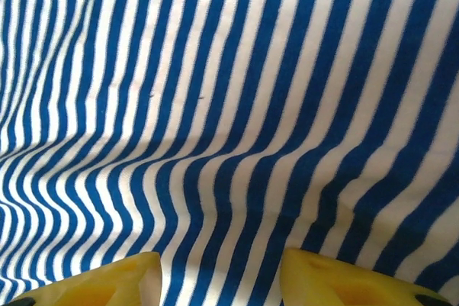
Up or down from the gripper's aim in the wrist cam: how far to the cloth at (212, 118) (cm)? A rough figure will do. Digits only. Positive means down.
Answer: -4
In gripper-forward terms, how far away is the cloth from the tips (cm)? A rough figure will do. Digits only.
Answer: 3
